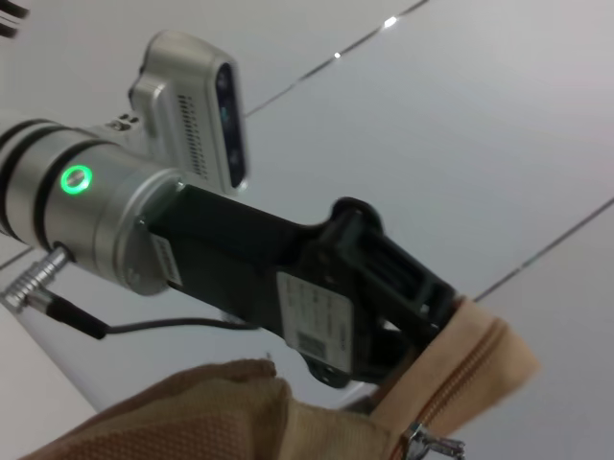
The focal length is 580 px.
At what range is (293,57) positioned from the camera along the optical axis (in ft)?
2.38

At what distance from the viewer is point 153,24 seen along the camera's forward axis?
691mm

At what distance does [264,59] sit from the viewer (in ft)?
2.36

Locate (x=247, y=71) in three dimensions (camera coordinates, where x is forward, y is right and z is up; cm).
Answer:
(71.8, -8.1, 19.8)

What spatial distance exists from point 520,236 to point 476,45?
261 millimetres

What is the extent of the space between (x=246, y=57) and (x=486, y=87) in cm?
31.7

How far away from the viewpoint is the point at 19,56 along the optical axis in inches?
26.22

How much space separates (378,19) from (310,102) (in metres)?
0.14

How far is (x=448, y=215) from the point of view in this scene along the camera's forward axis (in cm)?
77.8

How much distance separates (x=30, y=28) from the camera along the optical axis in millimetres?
665

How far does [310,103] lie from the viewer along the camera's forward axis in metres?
0.73

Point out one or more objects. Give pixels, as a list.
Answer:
- zipper [462,376]

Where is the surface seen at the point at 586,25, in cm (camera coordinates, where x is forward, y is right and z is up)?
(78.4, 36.5, 27.6)

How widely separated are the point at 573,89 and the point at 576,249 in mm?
216

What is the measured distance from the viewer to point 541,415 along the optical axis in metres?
0.68
